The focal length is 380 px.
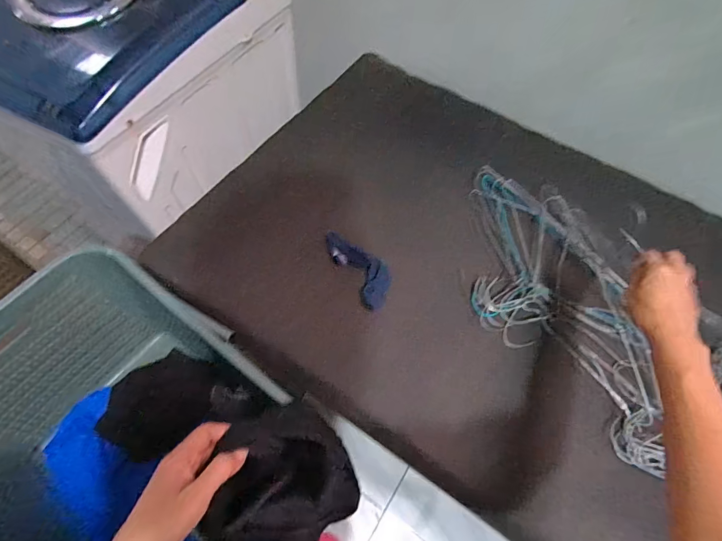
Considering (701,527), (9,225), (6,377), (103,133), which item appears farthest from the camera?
(9,225)

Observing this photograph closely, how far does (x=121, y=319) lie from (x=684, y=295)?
35.42 inches

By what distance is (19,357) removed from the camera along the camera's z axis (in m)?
0.63

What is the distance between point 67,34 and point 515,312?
866mm

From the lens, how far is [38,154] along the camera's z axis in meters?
1.51

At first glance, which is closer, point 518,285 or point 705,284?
point 518,285

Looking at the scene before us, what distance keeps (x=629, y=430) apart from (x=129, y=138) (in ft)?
2.86

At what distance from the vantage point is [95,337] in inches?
28.96

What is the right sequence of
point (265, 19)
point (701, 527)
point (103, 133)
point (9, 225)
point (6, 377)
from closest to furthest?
point (701, 527) < point (103, 133) < point (6, 377) < point (265, 19) < point (9, 225)

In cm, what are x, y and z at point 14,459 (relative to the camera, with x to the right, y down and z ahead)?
(-63.8, 34.8, 70.4)

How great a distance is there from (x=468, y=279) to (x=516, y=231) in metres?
0.13

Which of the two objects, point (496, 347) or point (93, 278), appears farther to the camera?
point (93, 278)

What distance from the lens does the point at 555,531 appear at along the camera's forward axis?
0.51 metres

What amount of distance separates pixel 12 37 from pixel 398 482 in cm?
133.4

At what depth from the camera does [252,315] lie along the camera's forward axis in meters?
0.61

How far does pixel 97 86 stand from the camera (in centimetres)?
55.5

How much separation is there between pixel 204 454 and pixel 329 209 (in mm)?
461

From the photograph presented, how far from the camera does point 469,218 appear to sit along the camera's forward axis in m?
0.70

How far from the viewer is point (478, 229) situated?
68.1 centimetres

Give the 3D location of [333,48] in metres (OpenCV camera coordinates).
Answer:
(-0.087, -0.719, 1.236)

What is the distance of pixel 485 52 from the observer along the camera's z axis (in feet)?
3.75

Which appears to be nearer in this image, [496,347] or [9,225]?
[496,347]

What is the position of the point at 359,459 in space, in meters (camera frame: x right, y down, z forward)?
(-0.004, 0.572, 1.152)
